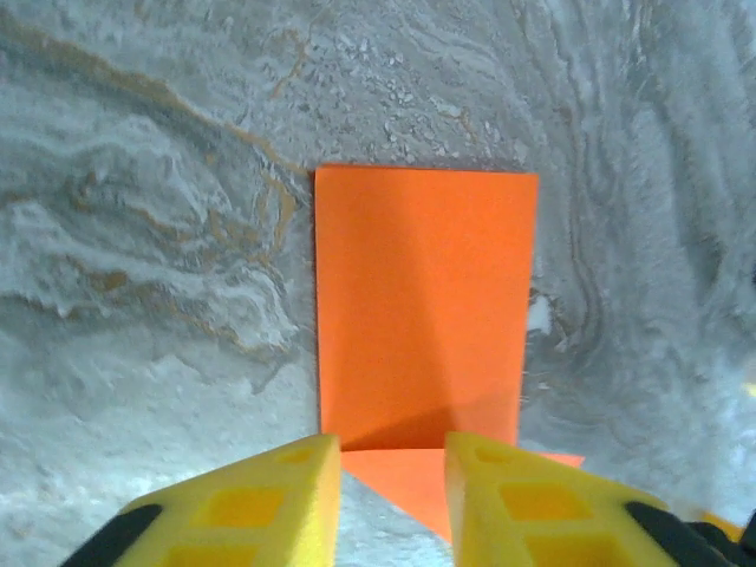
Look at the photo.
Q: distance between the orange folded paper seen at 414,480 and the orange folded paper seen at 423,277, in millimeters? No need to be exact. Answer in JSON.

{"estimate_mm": 82}

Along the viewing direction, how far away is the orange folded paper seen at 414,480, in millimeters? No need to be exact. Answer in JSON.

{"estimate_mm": 183}

